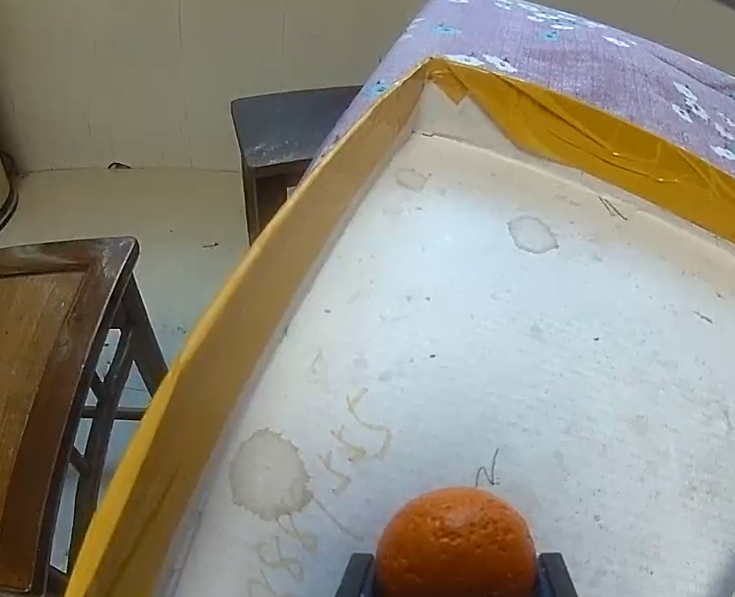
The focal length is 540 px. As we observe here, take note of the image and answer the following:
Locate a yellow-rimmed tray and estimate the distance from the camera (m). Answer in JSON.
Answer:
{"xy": [643, 157], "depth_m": 0.234}

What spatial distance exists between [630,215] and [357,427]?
0.182 m

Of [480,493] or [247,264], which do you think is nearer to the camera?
[480,493]

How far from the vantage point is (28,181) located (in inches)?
62.92

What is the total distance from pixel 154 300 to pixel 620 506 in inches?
48.98

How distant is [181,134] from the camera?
1.486m

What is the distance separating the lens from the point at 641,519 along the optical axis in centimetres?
13.4

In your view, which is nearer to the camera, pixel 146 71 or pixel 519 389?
pixel 519 389

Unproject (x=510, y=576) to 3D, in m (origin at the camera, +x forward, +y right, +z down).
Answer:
(0.092, 0.027, 0.054)

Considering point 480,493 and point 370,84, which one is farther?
point 370,84

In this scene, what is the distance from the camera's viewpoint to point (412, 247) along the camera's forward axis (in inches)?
7.89

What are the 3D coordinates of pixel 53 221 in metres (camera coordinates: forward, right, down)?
(1.448, -0.969, -0.292)

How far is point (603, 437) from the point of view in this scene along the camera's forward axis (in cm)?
15.3

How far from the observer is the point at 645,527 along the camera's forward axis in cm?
13.2

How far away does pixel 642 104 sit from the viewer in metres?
0.365

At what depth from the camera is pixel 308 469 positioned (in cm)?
13.6

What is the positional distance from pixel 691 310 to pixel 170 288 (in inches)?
48.11
